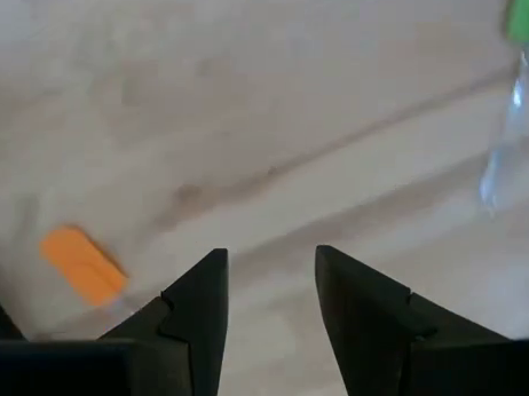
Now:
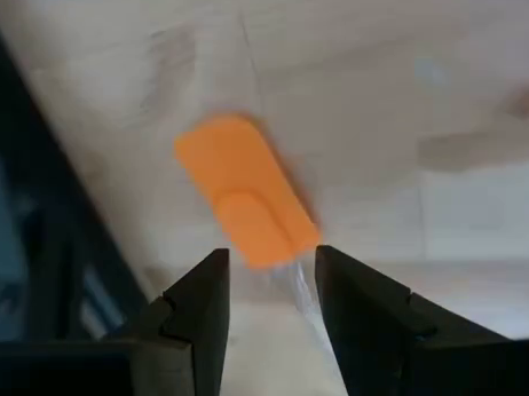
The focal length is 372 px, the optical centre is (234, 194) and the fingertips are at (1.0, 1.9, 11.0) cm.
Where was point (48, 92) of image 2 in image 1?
out of view
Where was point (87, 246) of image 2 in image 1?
out of view
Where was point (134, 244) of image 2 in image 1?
[24, 319]
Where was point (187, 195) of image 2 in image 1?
[51, 274]
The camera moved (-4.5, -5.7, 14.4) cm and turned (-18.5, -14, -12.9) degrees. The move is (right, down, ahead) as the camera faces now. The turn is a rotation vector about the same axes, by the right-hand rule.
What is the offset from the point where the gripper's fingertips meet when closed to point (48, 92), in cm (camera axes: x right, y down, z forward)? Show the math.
Same point in image 1: out of view, so can't triangulate
Depth ~ 14.5 cm
Right of the camera = (x - centre x) * depth / focal length = (48 - 234) * 14.5 / 372 = -7.2 cm
Down from the camera = (y - centre y) * depth / focal length = (92 - 194) * 14.5 / 372 = -4.0 cm
From the fingertips = (right, down, depth) - fingertips = (-7.2, -4.0, 14.5) - (1.0, 1.9, 11.0) = (-8.2, -5.9, 3.5) cm
Between the fingers? no
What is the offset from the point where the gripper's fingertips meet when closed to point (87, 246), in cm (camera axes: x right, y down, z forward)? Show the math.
Same point in image 1: out of view, so can't triangulate
Depth ~ 17.2 cm
Right of the camera = (x - centre x) * depth / focal length = (87 - 234) * 17.2 / 372 = -6.8 cm
Down from the camera = (y - centre y) * depth / focal length = (246 - 194) * 17.2 / 372 = 2.4 cm
From the fingertips = (right, down, depth) - fingertips = (-6.8, 2.4, 17.2) - (1.0, 1.9, 11.0) = (-7.8, 0.5, 6.2) cm
Between the fingers? no
